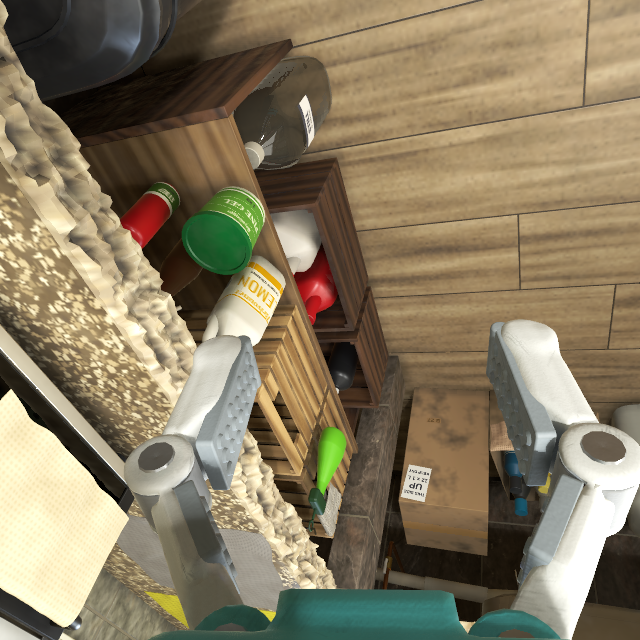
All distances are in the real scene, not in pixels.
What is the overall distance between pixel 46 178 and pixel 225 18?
2.930 ft

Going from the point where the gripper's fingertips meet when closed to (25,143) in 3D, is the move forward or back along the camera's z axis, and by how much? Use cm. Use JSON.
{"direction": "forward", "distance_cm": 37.4}

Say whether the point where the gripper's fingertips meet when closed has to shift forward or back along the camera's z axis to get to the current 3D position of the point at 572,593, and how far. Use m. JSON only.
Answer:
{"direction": "back", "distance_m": 0.050}

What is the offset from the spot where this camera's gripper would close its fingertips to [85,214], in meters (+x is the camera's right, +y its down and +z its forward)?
(-0.264, -0.125, 0.424)

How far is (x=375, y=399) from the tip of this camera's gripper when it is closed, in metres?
1.49

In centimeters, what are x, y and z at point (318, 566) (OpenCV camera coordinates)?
(-0.3, 56.6, 116.0)

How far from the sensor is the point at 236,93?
93.4 cm

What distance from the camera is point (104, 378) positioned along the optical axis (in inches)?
27.28

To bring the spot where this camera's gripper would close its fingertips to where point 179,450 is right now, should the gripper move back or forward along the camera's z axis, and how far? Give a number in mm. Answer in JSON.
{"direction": "back", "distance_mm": 25}

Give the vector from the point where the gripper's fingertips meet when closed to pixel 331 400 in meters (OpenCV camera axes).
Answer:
(0.020, 0.209, 1.259)

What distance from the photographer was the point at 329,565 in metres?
1.32

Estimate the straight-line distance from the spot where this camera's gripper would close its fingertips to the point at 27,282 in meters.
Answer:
0.59

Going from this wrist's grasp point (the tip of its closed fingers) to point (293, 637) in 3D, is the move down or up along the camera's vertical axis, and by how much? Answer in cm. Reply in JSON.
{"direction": "down", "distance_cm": 2.4}

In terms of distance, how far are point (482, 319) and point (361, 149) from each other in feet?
2.21

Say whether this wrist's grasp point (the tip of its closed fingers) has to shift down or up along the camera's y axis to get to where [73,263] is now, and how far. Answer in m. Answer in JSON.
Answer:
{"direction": "up", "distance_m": 0.072}

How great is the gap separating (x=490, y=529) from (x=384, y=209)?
1425mm

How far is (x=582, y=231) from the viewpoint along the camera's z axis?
4.387 feet

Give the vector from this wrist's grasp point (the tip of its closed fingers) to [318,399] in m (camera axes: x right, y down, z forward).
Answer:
(-0.015, 0.192, 1.168)

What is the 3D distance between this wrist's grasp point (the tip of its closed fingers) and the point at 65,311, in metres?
0.59

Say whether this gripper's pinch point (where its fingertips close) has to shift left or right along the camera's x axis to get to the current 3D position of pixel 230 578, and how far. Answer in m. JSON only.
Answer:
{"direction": "left", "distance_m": 0.025}
